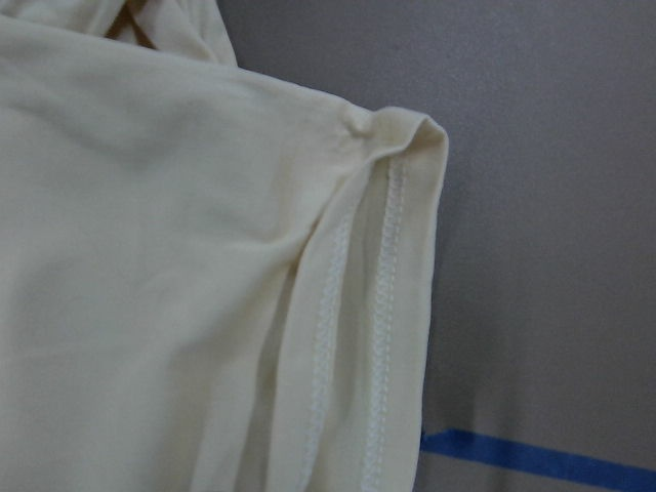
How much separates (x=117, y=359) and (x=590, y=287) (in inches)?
6.72

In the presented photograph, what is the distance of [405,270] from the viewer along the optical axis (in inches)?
6.79

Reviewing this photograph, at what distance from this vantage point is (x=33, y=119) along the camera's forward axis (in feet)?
0.52

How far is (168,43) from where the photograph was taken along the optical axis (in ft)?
0.55

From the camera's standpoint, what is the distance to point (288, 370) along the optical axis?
0.16 meters

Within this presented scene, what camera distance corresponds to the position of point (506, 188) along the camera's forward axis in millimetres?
180

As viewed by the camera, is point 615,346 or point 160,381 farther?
point 615,346

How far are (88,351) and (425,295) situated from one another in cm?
11.4

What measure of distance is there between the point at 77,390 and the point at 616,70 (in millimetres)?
230

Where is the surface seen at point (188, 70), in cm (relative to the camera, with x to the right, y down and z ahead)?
(-4.9, -6.1, 16.6)

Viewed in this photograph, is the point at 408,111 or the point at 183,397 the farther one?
the point at 408,111

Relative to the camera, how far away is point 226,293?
0.538ft

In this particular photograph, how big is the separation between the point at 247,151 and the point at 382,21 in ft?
0.24

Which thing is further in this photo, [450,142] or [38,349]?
[450,142]

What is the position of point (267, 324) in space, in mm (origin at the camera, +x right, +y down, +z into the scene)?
(-22, 28, 165)

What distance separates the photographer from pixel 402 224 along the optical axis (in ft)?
0.57

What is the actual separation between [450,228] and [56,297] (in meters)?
0.14

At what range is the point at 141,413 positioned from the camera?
0.15 metres

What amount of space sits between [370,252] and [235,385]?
6.6 centimetres

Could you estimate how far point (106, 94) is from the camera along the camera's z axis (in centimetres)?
15.8

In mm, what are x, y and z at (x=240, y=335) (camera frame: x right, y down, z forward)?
(-31, 31, 163)
